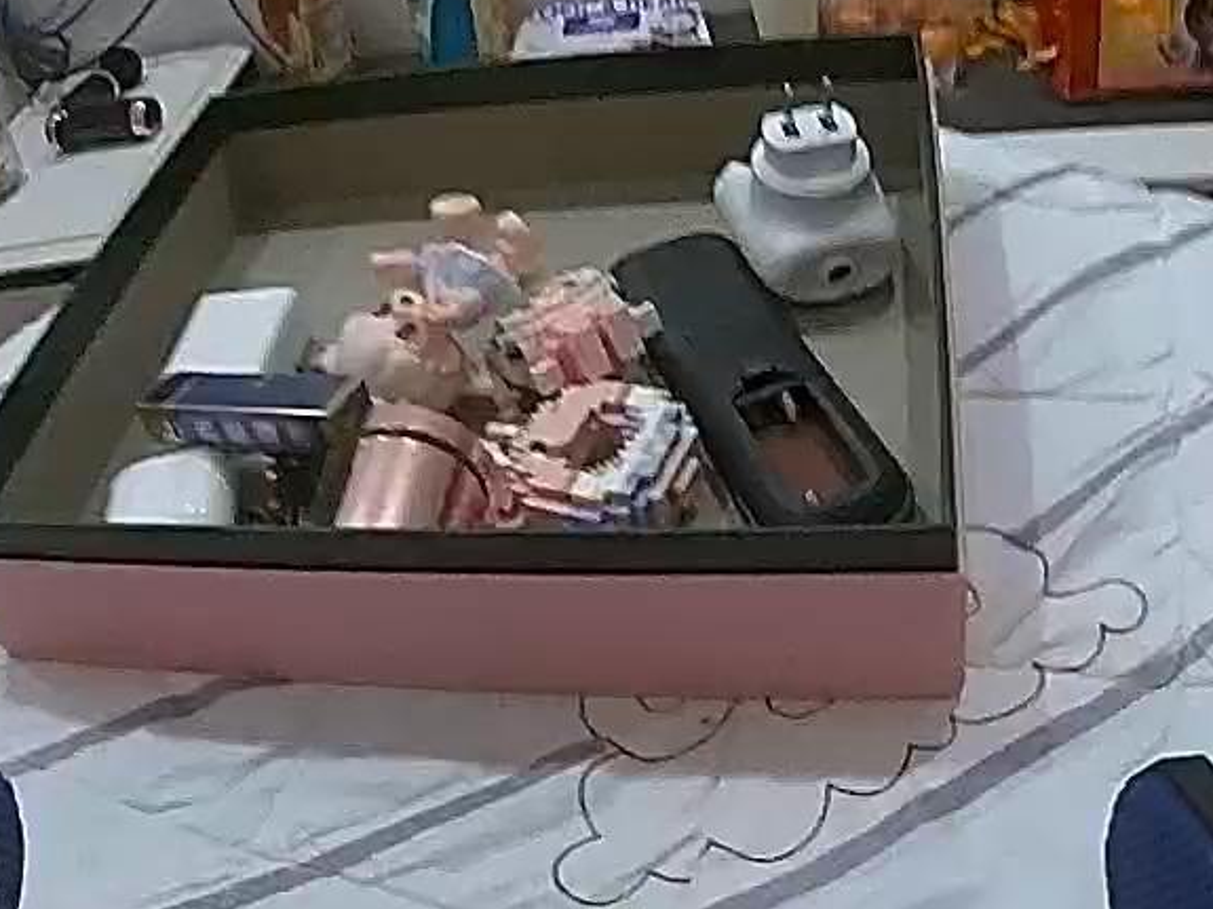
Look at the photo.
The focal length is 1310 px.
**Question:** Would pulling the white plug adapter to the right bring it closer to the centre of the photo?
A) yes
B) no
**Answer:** B

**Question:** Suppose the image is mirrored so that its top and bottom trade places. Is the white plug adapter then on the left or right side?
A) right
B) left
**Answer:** A

